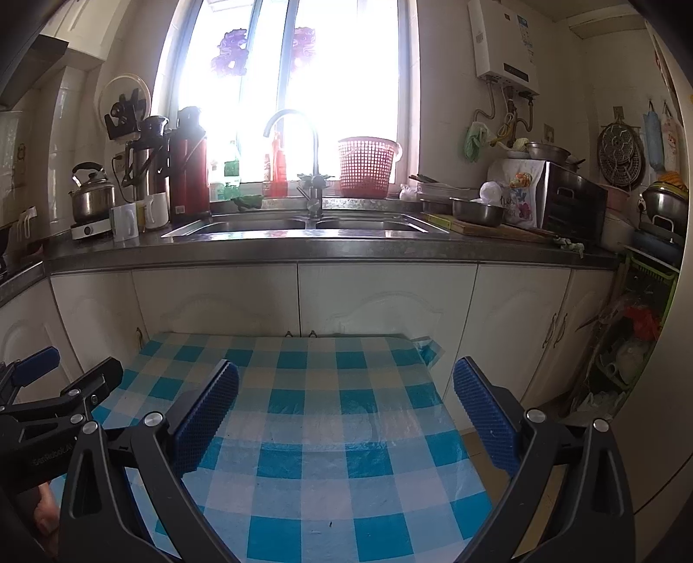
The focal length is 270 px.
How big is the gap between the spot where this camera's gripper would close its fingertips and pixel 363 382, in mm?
326

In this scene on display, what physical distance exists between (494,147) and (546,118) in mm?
474

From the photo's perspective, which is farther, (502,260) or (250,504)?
(502,260)

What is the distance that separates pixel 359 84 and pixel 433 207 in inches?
25.43

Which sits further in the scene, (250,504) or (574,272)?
(574,272)

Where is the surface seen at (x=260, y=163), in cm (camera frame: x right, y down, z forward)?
(-36.6, -51.8, 99.3)

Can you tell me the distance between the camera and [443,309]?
589 millimetres

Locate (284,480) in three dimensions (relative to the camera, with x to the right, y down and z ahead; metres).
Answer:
(-0.074, 0.226, 0.245)

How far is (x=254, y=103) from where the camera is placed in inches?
35.11

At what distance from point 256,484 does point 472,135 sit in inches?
46.64

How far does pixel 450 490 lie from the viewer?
0.23 m

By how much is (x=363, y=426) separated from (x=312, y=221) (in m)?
0.62

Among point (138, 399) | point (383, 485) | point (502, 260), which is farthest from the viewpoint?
point (502, 260)

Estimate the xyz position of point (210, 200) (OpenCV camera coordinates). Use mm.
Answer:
(-529, -329, 889)

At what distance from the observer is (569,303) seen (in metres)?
0.65

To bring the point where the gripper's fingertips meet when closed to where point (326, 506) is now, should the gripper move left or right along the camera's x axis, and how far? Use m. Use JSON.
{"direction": "left", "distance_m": 0.025}

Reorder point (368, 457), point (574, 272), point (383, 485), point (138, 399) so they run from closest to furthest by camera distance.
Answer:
point (383, 485), point (368, 457), point (138, 399), point (574, 272)

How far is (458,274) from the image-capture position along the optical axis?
560 millimetres

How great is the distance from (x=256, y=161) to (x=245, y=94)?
332 mm

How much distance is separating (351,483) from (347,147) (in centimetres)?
93.6

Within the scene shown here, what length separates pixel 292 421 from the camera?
33.9 centimetres

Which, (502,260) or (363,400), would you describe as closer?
(363,400)

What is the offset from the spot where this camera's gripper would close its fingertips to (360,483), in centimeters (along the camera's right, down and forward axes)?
(1.3, 19.2, 11.9)

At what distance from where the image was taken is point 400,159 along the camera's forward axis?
37.23 inches

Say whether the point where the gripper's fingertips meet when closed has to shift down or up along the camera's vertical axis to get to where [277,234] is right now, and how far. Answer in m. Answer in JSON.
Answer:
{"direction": "up", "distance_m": 0.135}

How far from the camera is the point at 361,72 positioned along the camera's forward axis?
886 millimetres

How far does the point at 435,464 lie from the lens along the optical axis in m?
0.27
